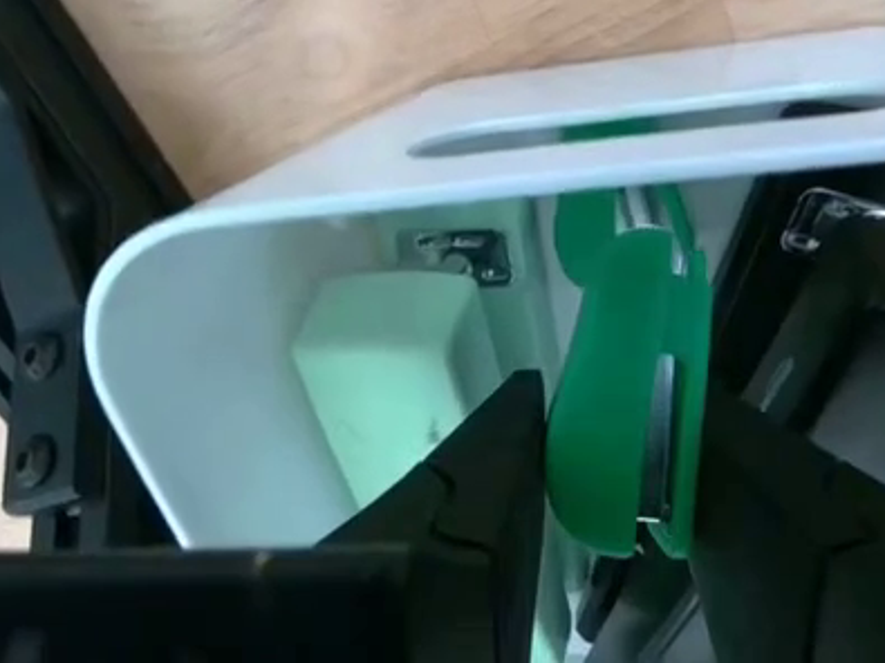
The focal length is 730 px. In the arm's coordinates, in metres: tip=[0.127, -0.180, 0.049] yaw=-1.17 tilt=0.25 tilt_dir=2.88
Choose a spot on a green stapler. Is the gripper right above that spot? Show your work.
Green stapler: at (617, 384)
Spot straight below the gripper: (601, 393)
Gap right in the image ≈ 0.003 m
Gap up in the image ≈ 0.016 m
Image right, in the arm's axes = (cos(yaw), sin(yaw)) = (cos(-1.17), sin(-1.17)) = (0.390, -0.921)
Image up, in the arm's axes = (-sin(yaw), cos(yaw)) = (0.921, 0.390)
Move = gap right × image right + gap up × image up = 0.003 × (0.390, -0.921) + 0.016 × (0.921, 0.390) = (0.016, 0.003) m
Goal = tip + move = (0.127, -0.180) + (0.016, 0.003) = (0.143, -0.177) m
Distance to move = √(0.016² + 0.003²) = 0.016 m
Lined up (within 0.02 m)? 0.016 < 0.02, so yes
